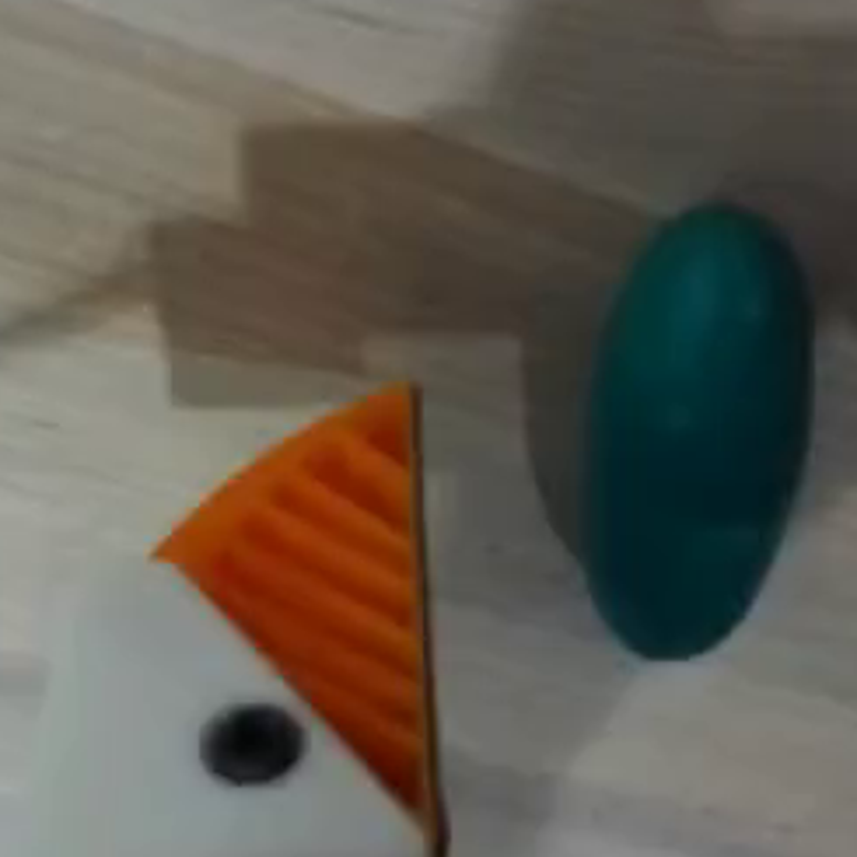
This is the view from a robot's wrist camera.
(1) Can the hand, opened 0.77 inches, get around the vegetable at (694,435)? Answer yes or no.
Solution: no
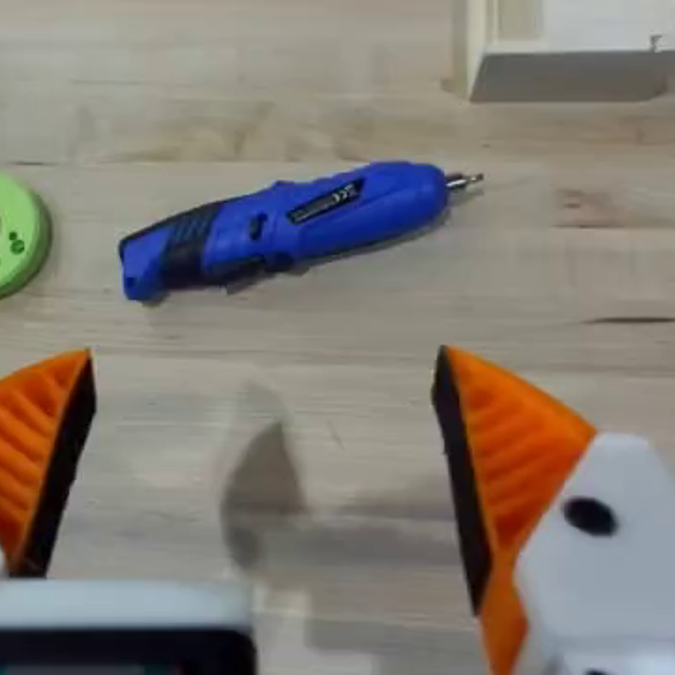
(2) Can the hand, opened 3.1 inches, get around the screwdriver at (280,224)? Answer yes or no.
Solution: yes
